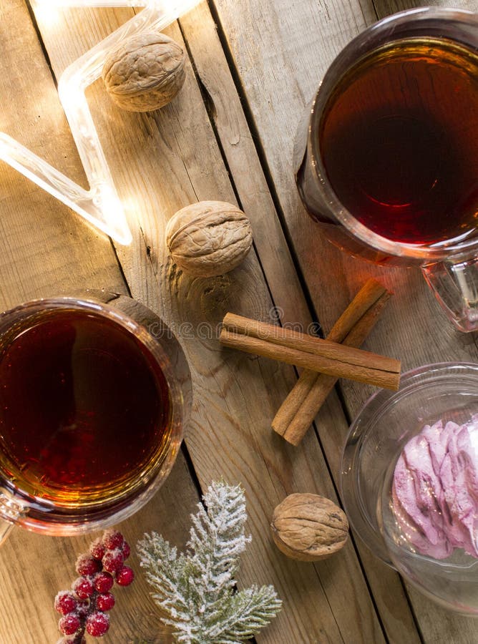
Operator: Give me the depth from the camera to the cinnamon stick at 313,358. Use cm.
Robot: Around 42.3cm.
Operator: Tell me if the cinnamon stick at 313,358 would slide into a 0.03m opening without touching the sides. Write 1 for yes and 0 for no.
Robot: 1
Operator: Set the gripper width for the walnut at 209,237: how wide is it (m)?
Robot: Around 0.033m.
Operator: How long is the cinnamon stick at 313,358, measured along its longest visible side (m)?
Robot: Around 0.083m.
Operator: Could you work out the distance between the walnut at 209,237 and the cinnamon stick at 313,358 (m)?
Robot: Around 0.072m.
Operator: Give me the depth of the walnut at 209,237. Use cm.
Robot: Around 40.8cm.
